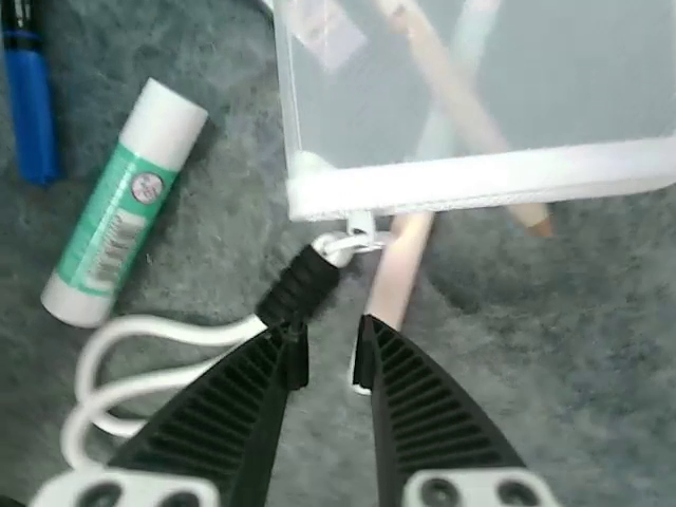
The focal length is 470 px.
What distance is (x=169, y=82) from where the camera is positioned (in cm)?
16.0

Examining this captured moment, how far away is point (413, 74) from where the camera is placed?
15.8 centimetres

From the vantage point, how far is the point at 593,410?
0.583 ft

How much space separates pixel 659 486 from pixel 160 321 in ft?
0.654

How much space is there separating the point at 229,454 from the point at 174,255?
0.334 ft

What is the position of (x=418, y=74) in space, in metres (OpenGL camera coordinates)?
(0.023, 0.059, -0.158)

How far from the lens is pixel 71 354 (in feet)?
0.583

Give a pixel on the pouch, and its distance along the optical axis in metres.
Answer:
(476, 95), 0.159 metres

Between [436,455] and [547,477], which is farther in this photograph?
[547,477]

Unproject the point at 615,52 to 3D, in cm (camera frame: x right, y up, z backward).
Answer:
(8.8, 6.6, -15.6)

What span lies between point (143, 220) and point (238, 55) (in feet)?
0.206

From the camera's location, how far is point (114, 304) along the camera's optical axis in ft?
0.572

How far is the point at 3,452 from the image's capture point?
0.609ft

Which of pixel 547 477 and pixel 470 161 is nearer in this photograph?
pixel 470 161

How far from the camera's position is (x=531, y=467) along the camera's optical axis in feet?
0.595

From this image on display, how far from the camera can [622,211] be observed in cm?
16.6

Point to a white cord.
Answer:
(156, 326)

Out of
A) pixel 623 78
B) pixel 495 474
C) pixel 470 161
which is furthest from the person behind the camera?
pixel 623 78

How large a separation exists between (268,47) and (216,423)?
0.121m
